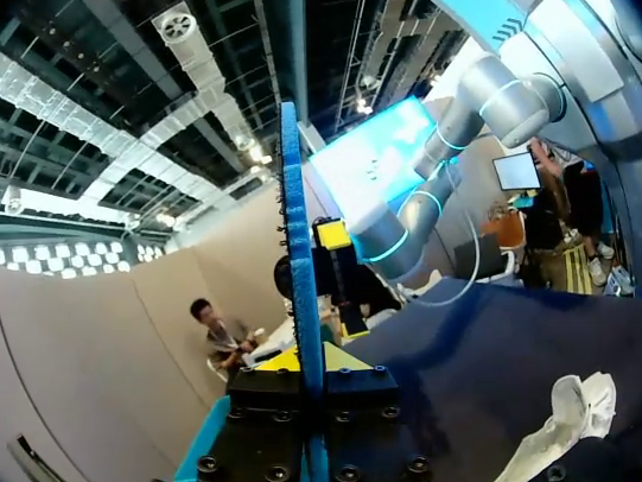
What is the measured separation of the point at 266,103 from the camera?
5.188m

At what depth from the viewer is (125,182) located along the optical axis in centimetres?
419.3

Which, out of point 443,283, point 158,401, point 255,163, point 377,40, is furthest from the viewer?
point 255,163

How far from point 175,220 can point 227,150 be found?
2.543 meters

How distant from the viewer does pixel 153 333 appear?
172.2 centimetres

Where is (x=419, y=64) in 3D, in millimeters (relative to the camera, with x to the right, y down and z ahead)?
(2528, -4528, 4905)

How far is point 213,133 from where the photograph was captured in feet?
15.713

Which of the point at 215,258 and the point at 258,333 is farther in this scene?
the point at 215,258

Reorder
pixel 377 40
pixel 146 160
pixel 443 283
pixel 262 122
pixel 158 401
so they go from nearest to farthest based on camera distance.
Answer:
pixel 443 283, pixel 158 401, pixel 146 160, pixel 377 40, pixel 262 122

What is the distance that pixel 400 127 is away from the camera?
5.750ft

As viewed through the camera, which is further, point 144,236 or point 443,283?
point 144,236

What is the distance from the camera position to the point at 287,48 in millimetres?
3799

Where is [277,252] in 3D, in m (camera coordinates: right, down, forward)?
(-0.420, 0.107, 2.378)

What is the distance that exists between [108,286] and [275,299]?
1.587 m

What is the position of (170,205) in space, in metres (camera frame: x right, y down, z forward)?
(-4.033, -0.961, 5.828)

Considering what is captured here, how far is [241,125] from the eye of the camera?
4587mm

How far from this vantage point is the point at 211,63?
2756 millimetres

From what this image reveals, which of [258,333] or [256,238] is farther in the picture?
[256,238]

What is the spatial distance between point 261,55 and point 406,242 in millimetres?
5025

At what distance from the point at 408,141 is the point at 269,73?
13.536 feet

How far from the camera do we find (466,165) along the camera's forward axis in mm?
2053

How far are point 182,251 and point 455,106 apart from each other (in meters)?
2.686

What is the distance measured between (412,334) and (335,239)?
65.2 cm
